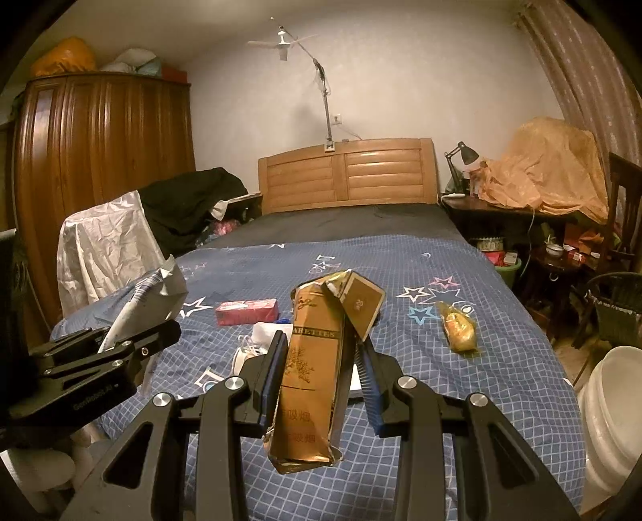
Where along the depth axis is the cluttered desk located at (522, 209), counting from the camera? Don't guess: give "skip" if it isn't shown.
Somewhere near 952 millimetres.
Quick sanity check: the gold wrapper located at (460, 332) more than 800 millimetres out from the camera? Don't guess: give "skip" if it isn't shown.
no
Let me know the depth of pixel (422, 265).
658 millimetres.
Is pixel (160, 176) more in the foreground than pixel (366, 430)?
no
Does the photo show a gold cigarette carton?
yes
Which one is deeper in the image, pixel (168, 433) or the red box located at (247, 311)? Don't guess: give "skip" if it isn't shown.
The red box located at (247, 311) is the more distant one.
